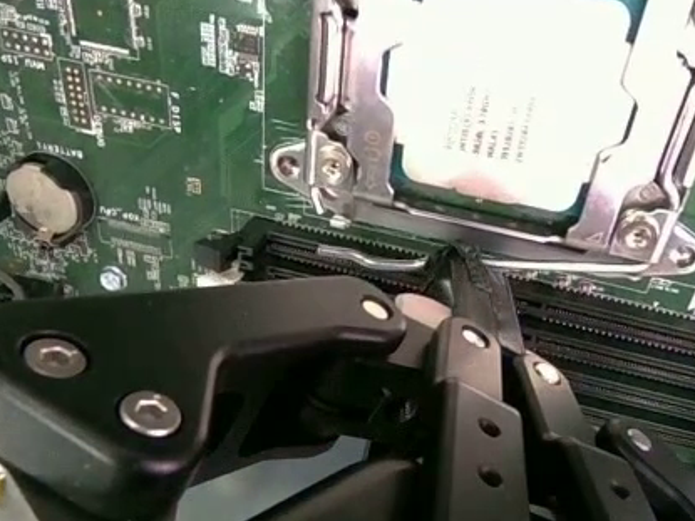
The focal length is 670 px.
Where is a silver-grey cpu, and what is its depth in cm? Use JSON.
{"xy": [511, 98], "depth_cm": 13.3}
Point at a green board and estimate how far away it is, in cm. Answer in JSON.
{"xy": [139, 87], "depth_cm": 15.7}
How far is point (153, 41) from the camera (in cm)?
14.9
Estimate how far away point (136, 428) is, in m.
0.070
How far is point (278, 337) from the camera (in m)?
0.095
